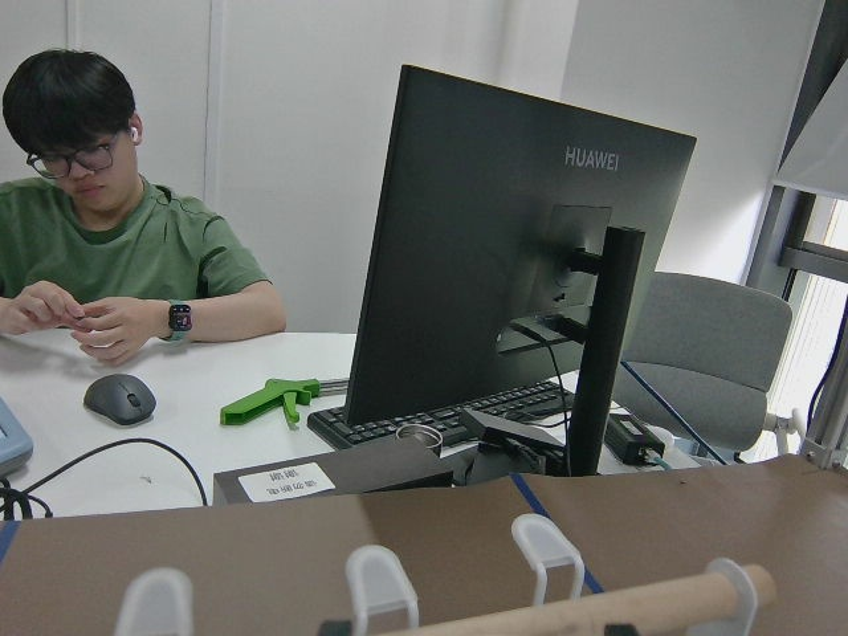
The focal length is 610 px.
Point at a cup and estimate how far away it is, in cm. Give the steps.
Location: (425, 433)
Edge pixels: (400, 426), (442, 444)
Apparent span = √((442 - 400)² + (444 - 426)²) = 46 px
True span ≈ 5.5 cm
Depth = focal length × true span / apparent span = 610 × 5.5 / 46 = 72.9 cm
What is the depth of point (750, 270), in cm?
226.3
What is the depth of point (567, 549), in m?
0.233
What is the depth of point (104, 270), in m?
1.116
